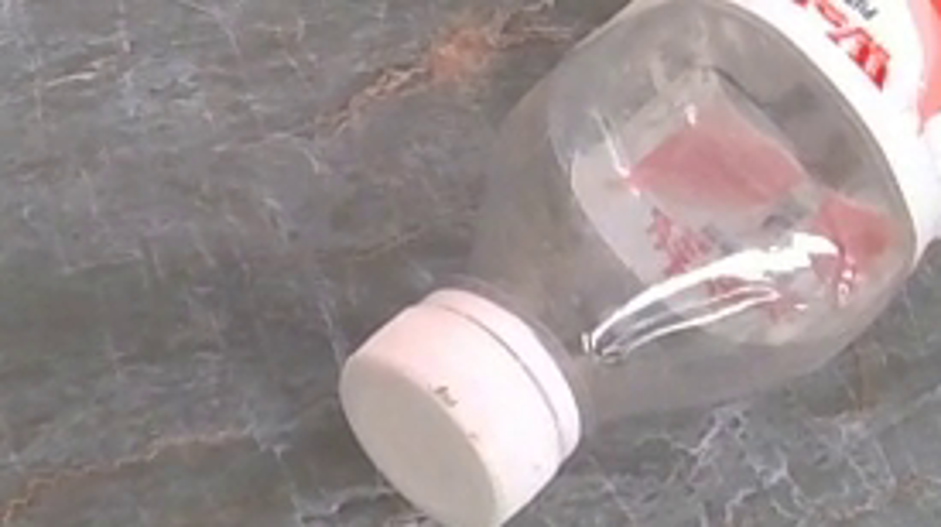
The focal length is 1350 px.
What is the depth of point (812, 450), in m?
0.248
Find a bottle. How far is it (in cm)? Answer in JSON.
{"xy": [723, 183], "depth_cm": 19.4}
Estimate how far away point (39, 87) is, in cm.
22.8
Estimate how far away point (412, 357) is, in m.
0.181
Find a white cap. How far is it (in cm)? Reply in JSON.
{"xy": [460, 398], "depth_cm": 17.7}
